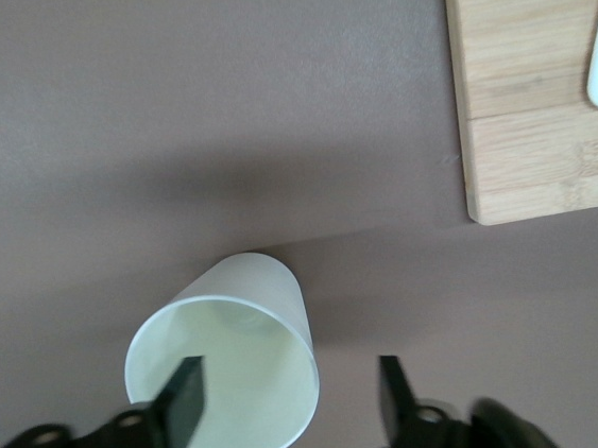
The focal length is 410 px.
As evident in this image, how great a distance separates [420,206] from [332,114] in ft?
0.224

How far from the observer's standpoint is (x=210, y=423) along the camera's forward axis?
18.7 cm

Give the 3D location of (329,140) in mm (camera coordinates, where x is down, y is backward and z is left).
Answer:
(-44, -215, -16)

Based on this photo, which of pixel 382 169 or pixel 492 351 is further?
pixel 492 351

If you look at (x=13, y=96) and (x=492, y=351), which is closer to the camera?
(x=13, y=96)

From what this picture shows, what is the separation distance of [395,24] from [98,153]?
16.7 cm

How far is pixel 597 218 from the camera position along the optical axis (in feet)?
0.720

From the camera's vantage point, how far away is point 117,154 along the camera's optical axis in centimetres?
22.0

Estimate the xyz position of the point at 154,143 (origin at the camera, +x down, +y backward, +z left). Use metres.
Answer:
(-0.042, -0.218, 0.076)

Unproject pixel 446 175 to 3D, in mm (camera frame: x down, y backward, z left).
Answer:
(-26, -217, -79)

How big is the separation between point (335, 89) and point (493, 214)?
103 mm

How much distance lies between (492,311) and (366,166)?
11.4 cm

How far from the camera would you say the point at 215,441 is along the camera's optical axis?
0.179 metres

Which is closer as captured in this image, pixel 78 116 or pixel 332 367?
pixel 78 116

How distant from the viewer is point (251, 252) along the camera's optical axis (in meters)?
0.232

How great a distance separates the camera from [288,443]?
0.550 ft

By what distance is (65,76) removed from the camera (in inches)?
8.33

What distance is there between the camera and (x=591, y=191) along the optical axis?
201 mm

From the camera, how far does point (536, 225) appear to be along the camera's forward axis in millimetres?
222

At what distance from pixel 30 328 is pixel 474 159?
26.7 centimetres

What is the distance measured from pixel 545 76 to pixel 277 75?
5.08 inches
